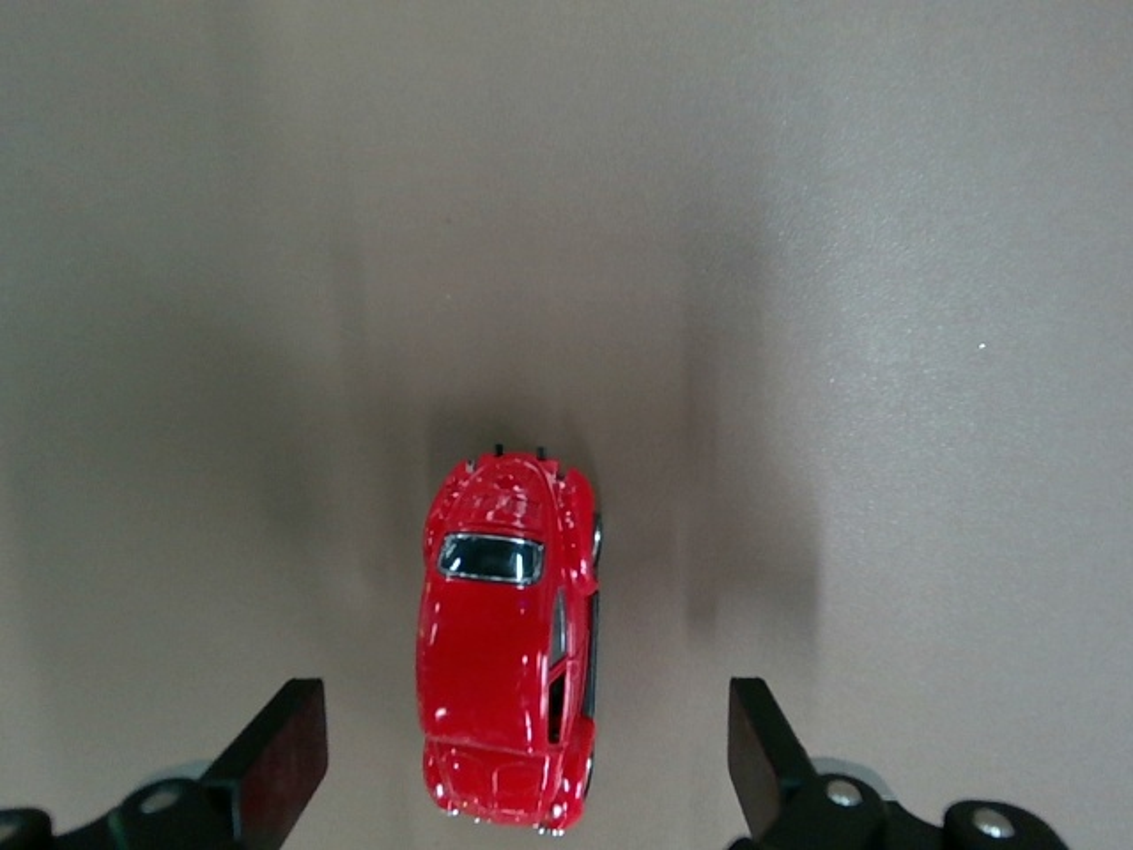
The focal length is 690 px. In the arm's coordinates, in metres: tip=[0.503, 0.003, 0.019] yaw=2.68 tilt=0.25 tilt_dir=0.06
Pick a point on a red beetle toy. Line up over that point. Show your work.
Red beetle toy: pixel (508, 640)
Where the gripper would land: (528, 692)
Gap right in the picture: about 0.002 m
Gap up in the picture: about 0.023 m
Picture right, in the arm's axes = (cos(yaw), sin(yaw)) = (cos(2.68), sin(2.68)) = (-0.895, 0.445)
Picture up, in the arm's axes = (-sin(yaw), cos(yaw)) = (-0.445, -0.895)
Move = gap right * picture right + gap up * picture up = 0.002 * (-0.895, 0.445) + 0.023 * (-0.445, -0.895) = (-0.012, -0.020) m
New position = tip + move = (0.503, 0.003) + (-0.012, -0.020) = (0.491, -0.017) m
Length of the move = sqrt((-0.012)^2 + (-0.020)^2) = 0.023 m
Lined up before the move (within 0.02 m)? 0.023 >= 0.02, so no
